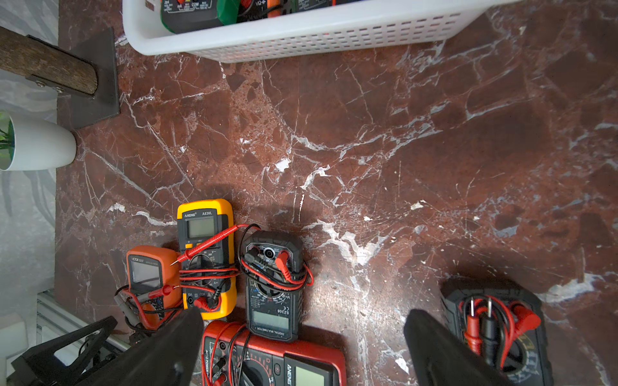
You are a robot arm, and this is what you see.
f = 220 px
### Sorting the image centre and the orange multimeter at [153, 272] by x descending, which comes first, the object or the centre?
the centre

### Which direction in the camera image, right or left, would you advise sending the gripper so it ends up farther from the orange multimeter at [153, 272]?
right

